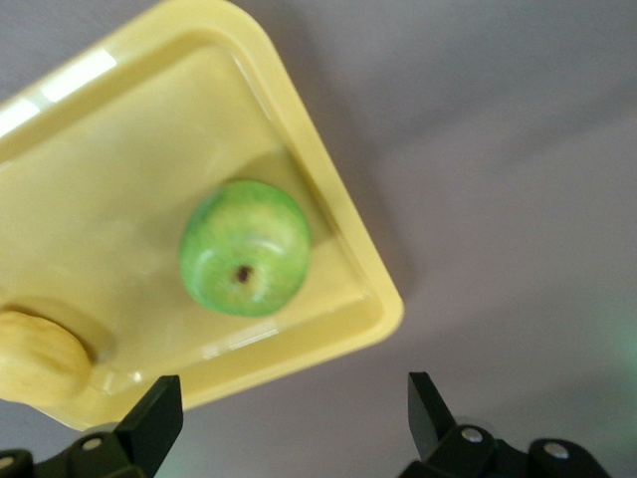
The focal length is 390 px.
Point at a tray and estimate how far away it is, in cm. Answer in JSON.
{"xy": [329, 179], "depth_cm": 22.5}
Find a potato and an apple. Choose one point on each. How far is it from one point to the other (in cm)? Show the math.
Potato: pixel (34, 358), depth ≈ 28.1 cm
Apple: pixel (247, 248), depth ≈ 20.2 cm
Difference in the image plane ≈ 19.1 cm
Depth difference = 28.1 - 20.2 = 7.9 cm
Total distance = sqrt(difference in the image plane^2 + depth difference^2) = sqrt(19.1^2 + 7.9^2) = 20.7 cm
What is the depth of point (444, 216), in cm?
28.1
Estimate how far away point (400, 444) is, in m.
0.47
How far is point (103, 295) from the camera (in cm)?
30.2
